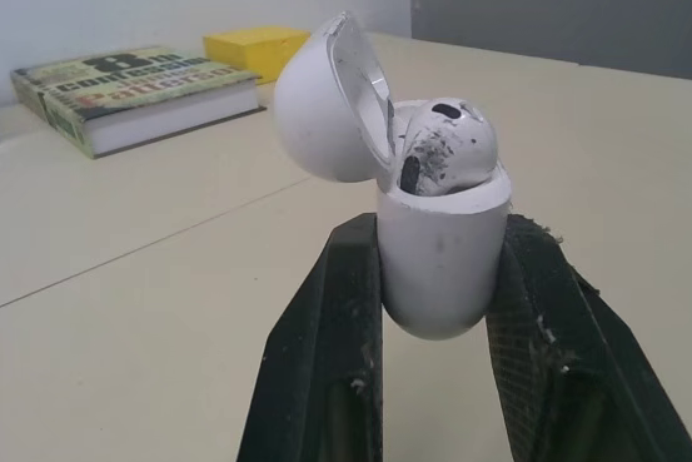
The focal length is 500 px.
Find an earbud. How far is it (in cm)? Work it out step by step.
Location: (449, 155)
Opposite edges: (448, 98), (448, 193)
Span in the image = 193 - 98 = 95 px
True span: about 1.4 cm
Distance from the camera = focal length * true span / span in the image = 500 * 1.4 / 95 = 7.4 cm
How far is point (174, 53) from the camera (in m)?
0.592
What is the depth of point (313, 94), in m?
0.065
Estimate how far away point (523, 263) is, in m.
0.071
